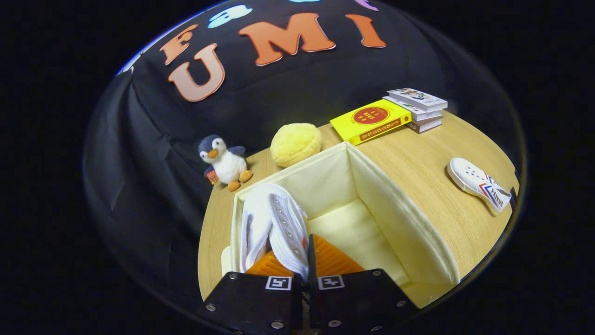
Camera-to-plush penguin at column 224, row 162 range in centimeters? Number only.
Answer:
44.7
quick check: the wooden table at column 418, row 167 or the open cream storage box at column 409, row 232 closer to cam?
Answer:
open cream storage box
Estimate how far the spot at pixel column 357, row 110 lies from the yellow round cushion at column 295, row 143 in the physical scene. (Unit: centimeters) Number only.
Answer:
31.4
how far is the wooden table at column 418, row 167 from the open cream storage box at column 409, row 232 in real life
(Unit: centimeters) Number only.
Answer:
27.3
